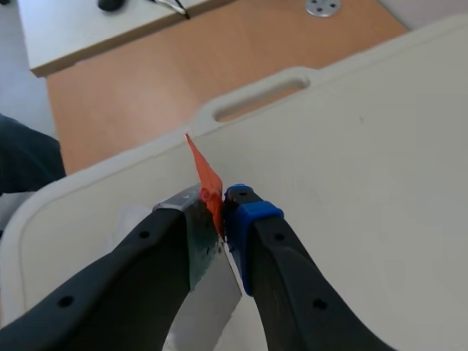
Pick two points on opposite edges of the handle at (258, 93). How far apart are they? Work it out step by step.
Actual size ≈ 13.8 cm
Opposite edges: (189, 125), (312, 69)
Apparent size = √((312 - 189)² + (125 - 69)²) = 135 px
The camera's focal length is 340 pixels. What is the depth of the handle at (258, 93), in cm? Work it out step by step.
Distance from the camera = focal length × actual size / apparent size = 340 × 13.8 / 135 = 34.8 cm
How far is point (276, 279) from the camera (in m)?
0.077
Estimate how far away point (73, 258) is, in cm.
27.4
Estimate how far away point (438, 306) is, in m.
0.228
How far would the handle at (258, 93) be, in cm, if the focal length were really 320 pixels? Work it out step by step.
Distance from the camera = focal length × actual size / apparent size = 320 × 13.8 / 135 = 32.7 cm
